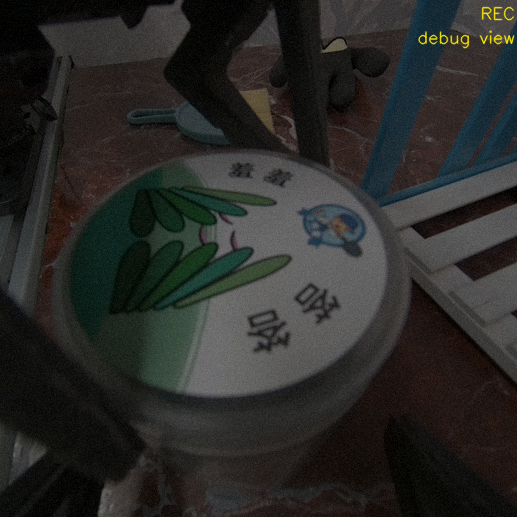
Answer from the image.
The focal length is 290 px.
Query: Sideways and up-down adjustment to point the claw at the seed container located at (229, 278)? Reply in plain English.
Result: 0.5 cm left and 5.6 cm up to line up with the seed container located at (229, 278).
